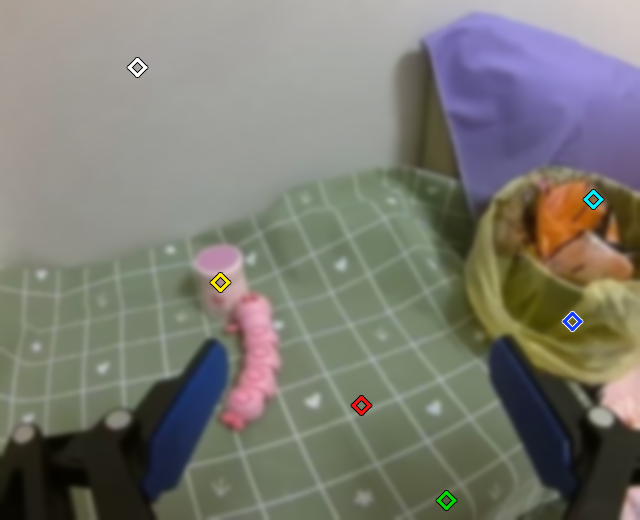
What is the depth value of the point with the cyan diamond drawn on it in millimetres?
Approximately 350 mm.
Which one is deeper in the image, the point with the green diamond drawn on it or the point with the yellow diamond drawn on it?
The point with the yellow diamond drawn on it.
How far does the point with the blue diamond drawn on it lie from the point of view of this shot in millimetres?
Approximately 286 mm.
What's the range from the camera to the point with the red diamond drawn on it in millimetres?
Approximately 295 mm.
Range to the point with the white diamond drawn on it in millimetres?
Approximately 293 mm.
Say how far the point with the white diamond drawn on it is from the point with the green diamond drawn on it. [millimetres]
Approximately 459 mm.
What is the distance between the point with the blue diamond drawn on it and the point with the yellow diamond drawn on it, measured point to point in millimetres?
Approximately 336 mm.
